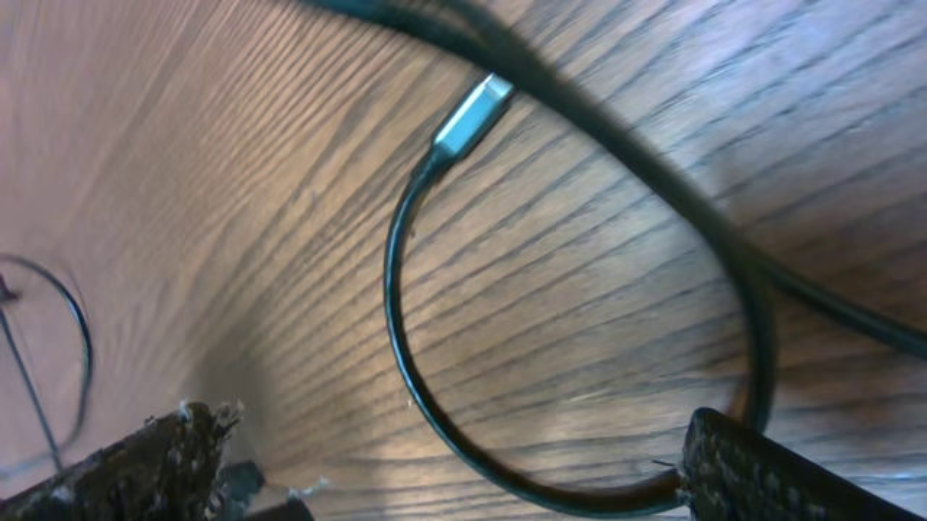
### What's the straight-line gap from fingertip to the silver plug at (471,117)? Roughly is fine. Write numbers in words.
eighty-five millimetres

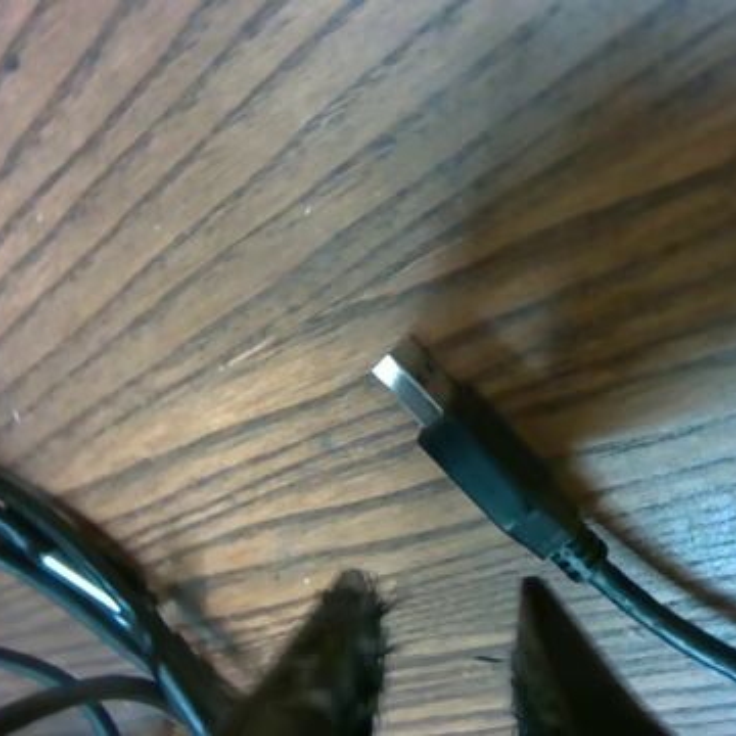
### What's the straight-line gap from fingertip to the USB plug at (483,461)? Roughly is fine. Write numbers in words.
twenty-three millimetres

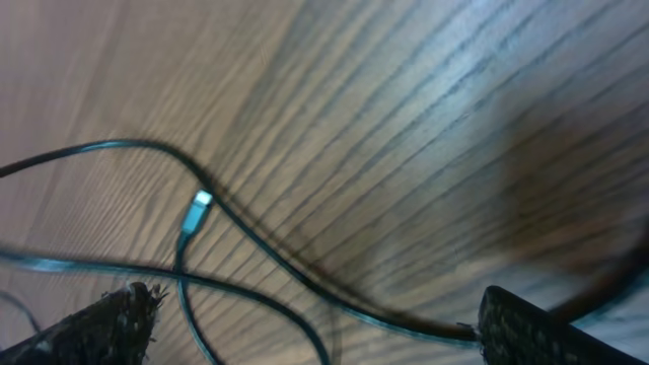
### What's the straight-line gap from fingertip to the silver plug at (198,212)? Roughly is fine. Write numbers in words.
one hundred fourteen millimetres

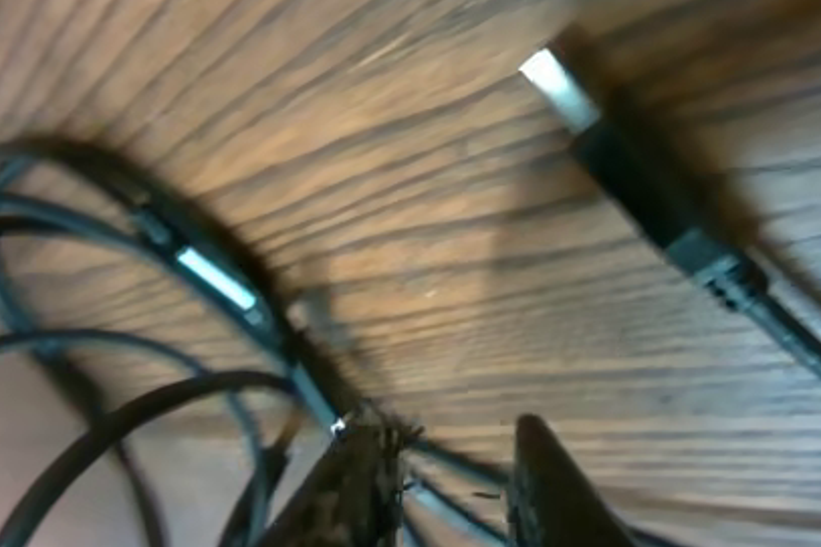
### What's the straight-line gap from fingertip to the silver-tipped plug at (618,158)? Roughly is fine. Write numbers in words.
forty-eight millimetres

